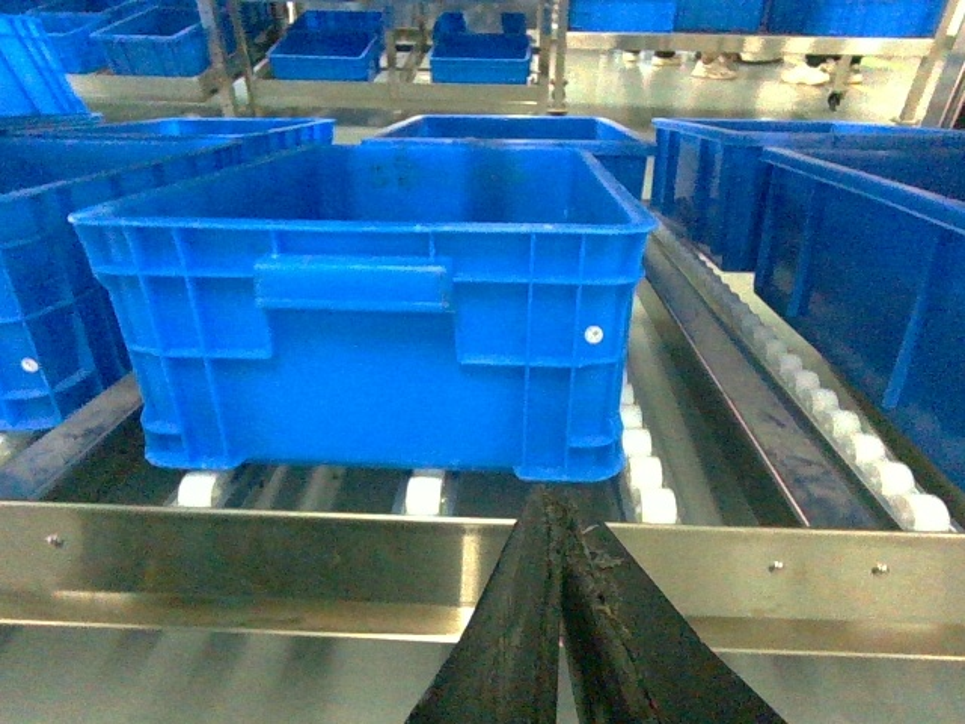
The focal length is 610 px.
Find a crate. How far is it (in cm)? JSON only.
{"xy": [400, 305], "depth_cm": 31.7}
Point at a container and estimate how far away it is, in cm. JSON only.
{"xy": [624, 154], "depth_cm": 71.5}
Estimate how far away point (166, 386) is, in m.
0.369
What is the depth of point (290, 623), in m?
0.361
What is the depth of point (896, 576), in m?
0.332
